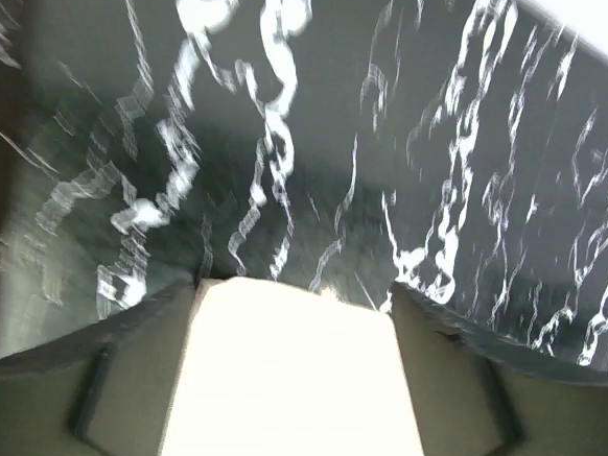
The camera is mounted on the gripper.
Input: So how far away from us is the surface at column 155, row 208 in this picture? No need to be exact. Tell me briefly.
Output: Roughly 196 millimeters.
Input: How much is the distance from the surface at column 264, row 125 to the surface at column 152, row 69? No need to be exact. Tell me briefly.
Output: Best guess: 60 millimeters.
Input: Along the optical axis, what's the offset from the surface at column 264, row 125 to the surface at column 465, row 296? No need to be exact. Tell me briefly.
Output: 73 millimeters behind.
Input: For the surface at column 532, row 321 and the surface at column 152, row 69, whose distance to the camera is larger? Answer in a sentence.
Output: The surface at column 532, row 321 is the farther one.
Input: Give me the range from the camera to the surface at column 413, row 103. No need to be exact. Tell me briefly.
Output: Around 250 millimeters.
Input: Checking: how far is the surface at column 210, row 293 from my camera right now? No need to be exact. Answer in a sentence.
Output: That's 211 millimeters.
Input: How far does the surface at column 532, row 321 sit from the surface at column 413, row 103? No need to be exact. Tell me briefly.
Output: About 201 millimeters apart.
